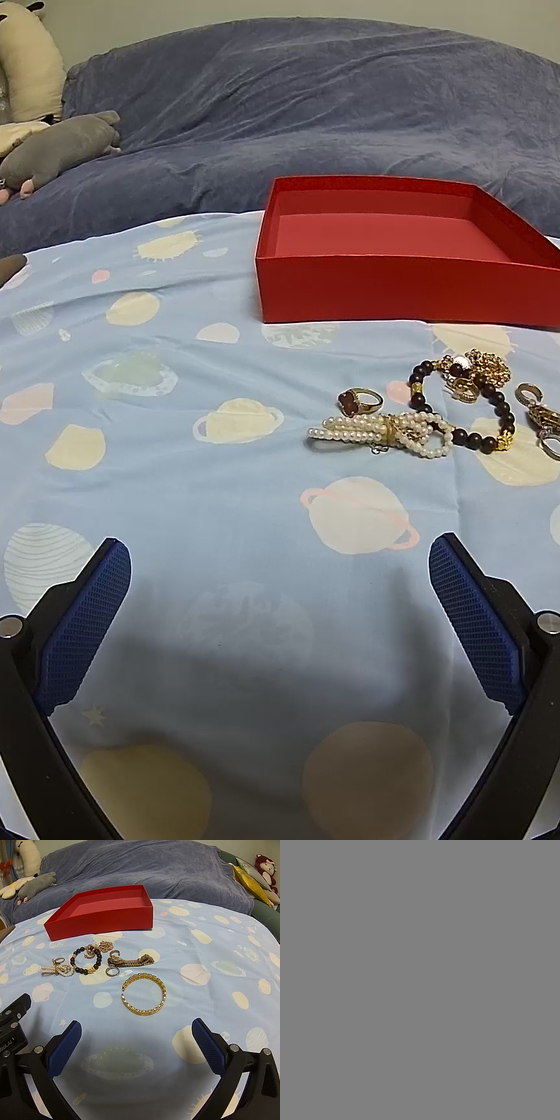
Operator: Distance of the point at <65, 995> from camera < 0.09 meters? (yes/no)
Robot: No.
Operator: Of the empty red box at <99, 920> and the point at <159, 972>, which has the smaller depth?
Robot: point at <159, 972>
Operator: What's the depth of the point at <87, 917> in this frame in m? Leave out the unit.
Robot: 0.234
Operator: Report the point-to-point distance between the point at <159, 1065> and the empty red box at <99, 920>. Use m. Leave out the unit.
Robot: 0.261
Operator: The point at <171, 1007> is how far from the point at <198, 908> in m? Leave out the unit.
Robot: 0.384
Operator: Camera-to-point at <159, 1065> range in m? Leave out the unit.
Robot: 0.116
